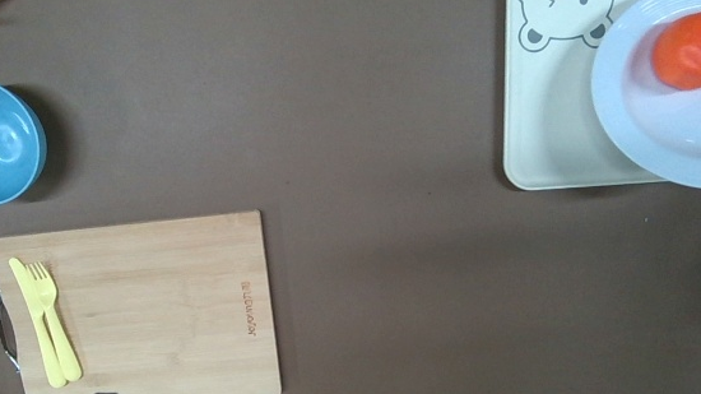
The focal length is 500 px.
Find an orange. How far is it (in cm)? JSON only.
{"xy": [678, 52], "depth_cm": 50.2}
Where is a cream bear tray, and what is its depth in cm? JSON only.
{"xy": [548, 94], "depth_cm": 55.7}
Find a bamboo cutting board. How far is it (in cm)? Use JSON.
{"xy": [140, 310], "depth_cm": 60.8}
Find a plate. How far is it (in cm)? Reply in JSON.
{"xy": [650, 94], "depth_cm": 55.5}
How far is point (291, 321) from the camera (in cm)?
62.0
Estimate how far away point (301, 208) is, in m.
0.59
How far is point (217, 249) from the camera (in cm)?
59.2
